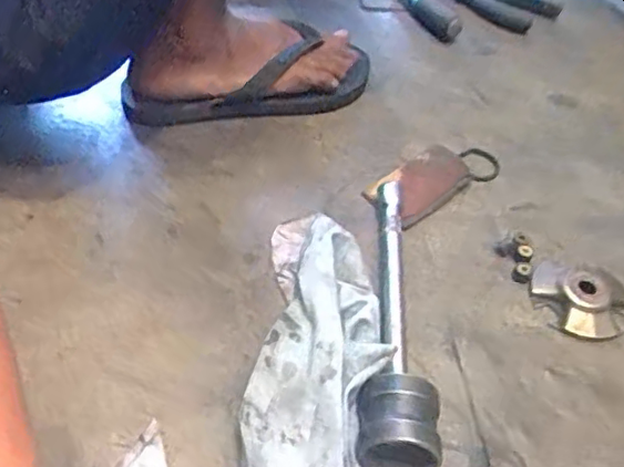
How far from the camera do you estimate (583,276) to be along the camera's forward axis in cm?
54.2

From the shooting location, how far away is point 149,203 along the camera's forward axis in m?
0.600

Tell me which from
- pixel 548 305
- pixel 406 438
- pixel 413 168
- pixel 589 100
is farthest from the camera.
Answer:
pixel 589 100

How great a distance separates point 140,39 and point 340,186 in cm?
22.3

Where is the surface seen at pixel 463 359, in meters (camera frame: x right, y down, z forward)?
(0.111, 0.092, 0.505)

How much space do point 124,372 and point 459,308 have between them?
259 millimetres

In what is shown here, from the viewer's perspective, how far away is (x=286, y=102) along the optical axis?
0.634m

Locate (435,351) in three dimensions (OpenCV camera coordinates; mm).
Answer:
(92, 88, 515)

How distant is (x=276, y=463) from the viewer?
418 millimetres

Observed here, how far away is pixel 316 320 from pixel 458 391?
4.34 inches

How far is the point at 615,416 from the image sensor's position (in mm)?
484

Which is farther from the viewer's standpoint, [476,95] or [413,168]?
[476,95]

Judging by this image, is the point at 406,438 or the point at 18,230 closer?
the point at 406,438

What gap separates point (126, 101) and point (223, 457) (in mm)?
387

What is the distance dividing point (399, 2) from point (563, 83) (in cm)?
19.7

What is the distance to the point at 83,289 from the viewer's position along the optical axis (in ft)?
1.759

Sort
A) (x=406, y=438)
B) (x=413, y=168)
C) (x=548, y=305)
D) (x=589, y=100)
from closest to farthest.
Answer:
(x=406, y=438) → (x=548, y=305) → (x=413, y=168) → (x=589, y=100)

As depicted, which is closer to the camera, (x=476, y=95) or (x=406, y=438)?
(x=406, y=438)

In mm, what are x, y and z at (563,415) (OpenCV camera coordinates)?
(173, 125, 477)

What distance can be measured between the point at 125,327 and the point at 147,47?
0.261 metres

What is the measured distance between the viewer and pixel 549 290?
1.772 feet

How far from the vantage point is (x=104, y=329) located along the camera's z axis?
20.13 inches

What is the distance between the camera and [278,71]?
630mm
